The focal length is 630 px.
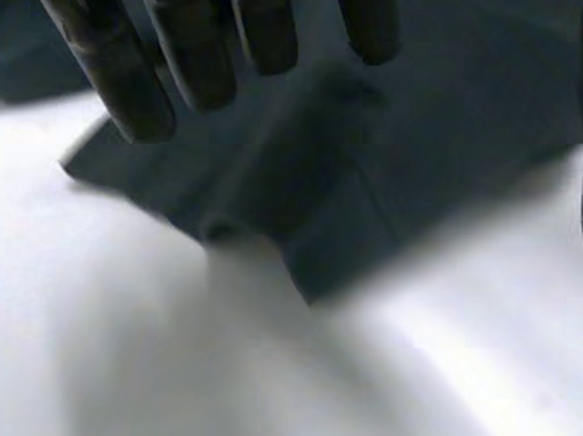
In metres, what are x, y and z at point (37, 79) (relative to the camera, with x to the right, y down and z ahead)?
(-0.138, -0.076, 0.361)

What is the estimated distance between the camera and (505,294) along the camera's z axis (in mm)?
216

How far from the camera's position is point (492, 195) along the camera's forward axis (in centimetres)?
24.4

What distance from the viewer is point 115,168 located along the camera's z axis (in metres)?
0.297

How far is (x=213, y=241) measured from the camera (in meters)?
0.256

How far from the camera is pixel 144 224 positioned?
0.889 ft

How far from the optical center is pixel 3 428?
22.0 cm

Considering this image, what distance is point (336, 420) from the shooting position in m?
0.196

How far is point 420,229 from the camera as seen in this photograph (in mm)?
237

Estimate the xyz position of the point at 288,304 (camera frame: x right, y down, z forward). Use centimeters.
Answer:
(-0.1, 3.1, 22.9)

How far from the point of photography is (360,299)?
225 millimetres

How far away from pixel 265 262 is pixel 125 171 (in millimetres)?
91

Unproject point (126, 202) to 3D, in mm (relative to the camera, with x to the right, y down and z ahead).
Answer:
(-70, -7, 282)
